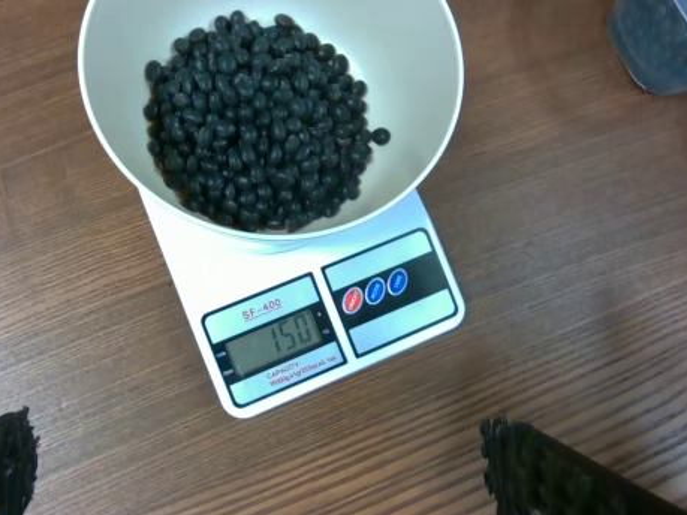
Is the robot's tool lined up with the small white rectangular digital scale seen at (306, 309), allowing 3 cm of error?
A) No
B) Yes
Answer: A) No
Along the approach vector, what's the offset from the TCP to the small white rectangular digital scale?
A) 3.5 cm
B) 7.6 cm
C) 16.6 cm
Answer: C) 16.6 cm
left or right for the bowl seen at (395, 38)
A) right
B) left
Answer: A) right
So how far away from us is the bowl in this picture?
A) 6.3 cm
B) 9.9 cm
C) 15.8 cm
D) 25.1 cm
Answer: D) 25.1 cm
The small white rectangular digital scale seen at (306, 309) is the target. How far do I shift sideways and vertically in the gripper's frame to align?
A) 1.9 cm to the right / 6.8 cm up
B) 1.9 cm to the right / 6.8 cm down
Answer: B) 1.9 cm to the right / 6.8 cm down
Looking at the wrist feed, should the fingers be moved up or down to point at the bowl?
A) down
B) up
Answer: B) up
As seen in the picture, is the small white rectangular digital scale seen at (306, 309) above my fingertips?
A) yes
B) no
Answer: A) yes
